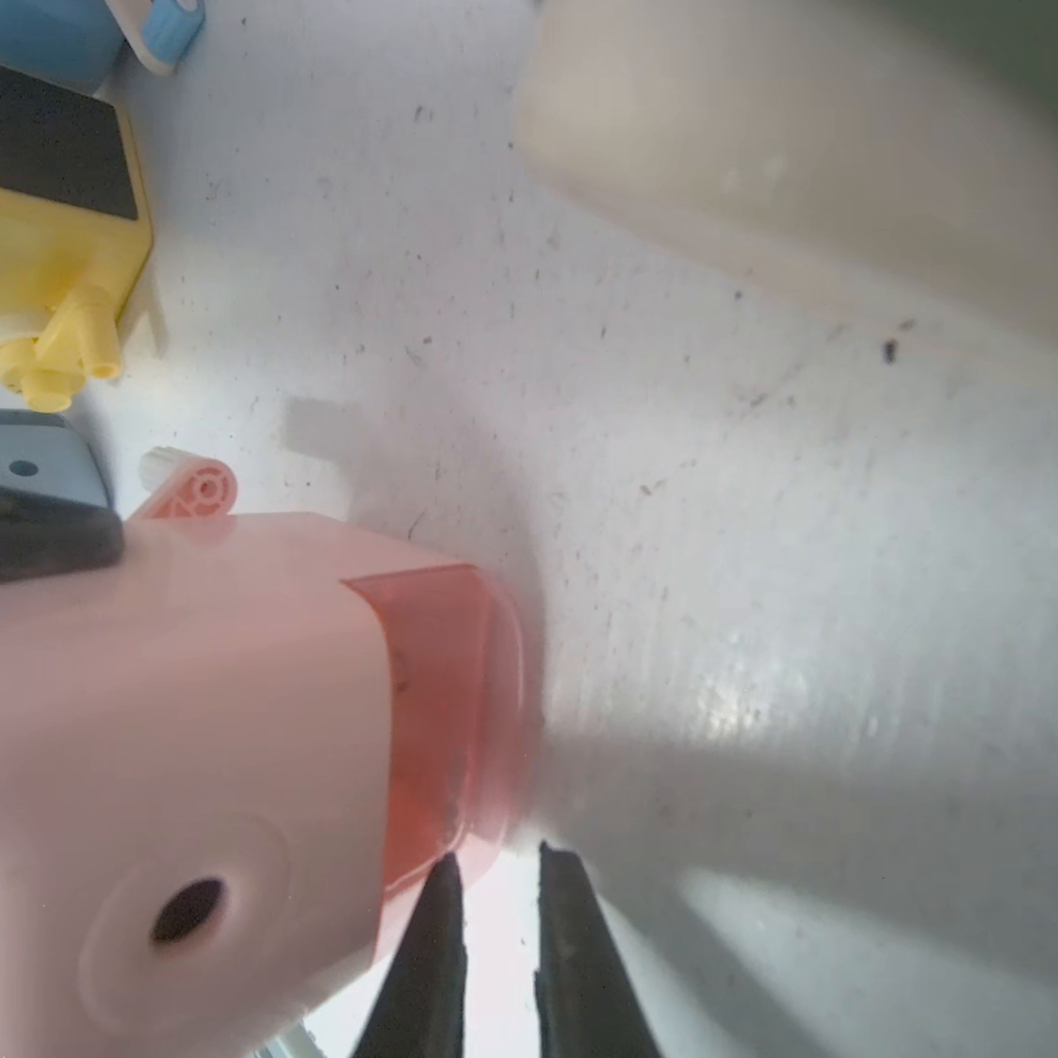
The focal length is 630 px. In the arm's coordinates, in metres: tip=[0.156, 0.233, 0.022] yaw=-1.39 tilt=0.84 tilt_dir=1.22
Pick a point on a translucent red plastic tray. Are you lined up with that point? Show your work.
Translucent red plastic tray: at (432, 703)
Where the gripper would land if lowered straight down: (545, 831)
Offset right in the image ≈ -0.009 m
Offset up in the image ≈ 0.022 m
Image right, in the arm's axes = (cos(yaw), sin(yaw)) = (cos(-1.39), sin(-1.39)) = (0.180, -0.984)
Image up, in the arm's axes = (-sin(yaw), cos(yaw)) = (0.984, 0.180)
Move = offset right × image right + offset up × image up = -0.009 × (0.180, -0.984) + 0.022 × (0.984, 0.180) = (0.020, 0.013) m
New position = tip + move = (0.156, 0.233) + (0.020, 0.013) = (0.176, 0.246) m
Length of the move = √(0.020² + 0.013²) = 0.024 m
Lined up (within 0.02 m)? 0.024 ≥ 0.02, so no
